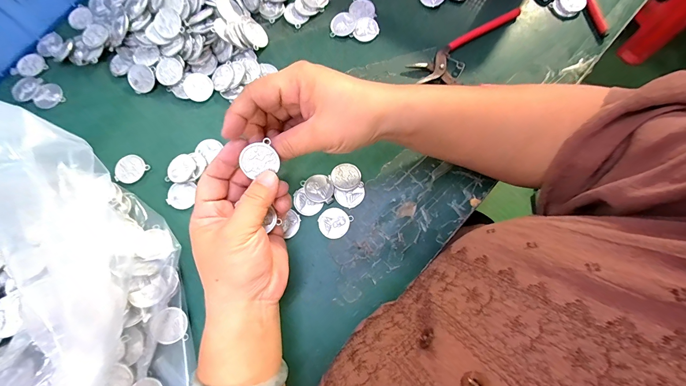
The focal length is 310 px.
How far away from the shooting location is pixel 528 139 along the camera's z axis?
0.802 ft

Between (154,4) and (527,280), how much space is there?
1.406 ft

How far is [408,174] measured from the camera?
1.019 ft

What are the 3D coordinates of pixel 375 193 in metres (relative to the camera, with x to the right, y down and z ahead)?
(0.033, 0.000, 0.307)

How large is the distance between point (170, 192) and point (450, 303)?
275 millimetres

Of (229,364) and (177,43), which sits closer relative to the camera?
(229,364)

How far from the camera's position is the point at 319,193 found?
0.301 meters

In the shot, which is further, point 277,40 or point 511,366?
point 277,40

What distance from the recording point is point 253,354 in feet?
0.698

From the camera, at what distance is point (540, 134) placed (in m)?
0.243

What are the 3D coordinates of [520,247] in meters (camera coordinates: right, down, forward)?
(0.118, 0.036, 0.203)

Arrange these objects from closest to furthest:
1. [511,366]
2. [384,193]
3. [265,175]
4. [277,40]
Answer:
1. [511,366]
2. [265,175]
3. [384,193]
4. [277,40]

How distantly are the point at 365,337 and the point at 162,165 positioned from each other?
0.260 meters

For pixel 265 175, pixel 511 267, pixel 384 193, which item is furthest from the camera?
pixel 384 193

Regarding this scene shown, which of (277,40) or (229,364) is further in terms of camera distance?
(277,40)

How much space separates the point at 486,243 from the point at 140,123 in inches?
13.99

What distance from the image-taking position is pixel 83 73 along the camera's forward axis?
34.1cm

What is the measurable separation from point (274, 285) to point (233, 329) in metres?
0.038

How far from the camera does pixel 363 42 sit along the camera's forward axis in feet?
1.139

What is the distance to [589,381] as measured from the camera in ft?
0.472

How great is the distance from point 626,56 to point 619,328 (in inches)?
64.94

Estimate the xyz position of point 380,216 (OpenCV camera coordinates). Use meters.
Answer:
(0.037, 0.023, 0.302)

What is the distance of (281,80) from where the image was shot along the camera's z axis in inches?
8.35
